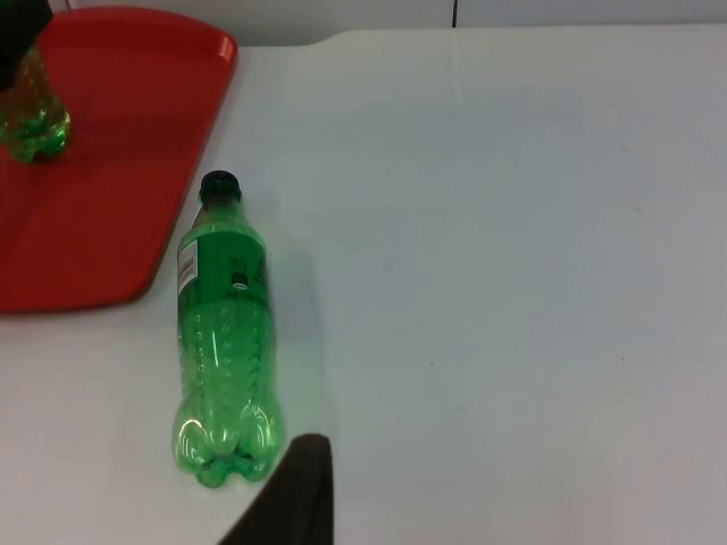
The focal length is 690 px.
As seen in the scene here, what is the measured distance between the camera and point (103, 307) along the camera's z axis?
1.615 feet

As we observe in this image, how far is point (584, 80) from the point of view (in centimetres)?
65.5

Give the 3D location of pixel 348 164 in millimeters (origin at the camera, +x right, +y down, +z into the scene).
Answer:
(-12, -109, 586)

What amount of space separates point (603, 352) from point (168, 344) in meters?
0.290

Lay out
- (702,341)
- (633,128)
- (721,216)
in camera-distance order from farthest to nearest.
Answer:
(633,128)
(721,216)
(702,341)

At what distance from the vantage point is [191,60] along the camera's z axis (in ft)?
2.247

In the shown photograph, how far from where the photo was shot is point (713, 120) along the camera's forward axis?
24.06 inches

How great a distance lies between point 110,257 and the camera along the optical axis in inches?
20.44

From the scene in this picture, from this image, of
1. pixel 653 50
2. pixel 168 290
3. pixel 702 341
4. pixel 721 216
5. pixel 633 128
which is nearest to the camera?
pixel 702 341

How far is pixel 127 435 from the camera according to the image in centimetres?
42.6

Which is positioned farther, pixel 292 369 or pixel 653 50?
pixel 653 50

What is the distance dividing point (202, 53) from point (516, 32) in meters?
0.317

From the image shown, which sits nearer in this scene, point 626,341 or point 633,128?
point 626,341

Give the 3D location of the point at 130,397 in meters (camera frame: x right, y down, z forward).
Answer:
(-0.148, 0.067, 0.444)

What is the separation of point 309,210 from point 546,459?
0.263 m

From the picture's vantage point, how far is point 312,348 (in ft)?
1.524

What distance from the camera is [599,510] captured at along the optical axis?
389mm

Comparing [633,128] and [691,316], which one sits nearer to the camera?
[691,316]

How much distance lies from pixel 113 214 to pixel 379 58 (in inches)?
12.08

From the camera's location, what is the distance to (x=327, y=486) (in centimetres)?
9.6

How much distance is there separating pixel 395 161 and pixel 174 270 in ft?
0.675

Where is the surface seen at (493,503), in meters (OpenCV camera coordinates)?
(0.074, 0.120, 0.393)

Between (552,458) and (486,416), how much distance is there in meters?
0.045
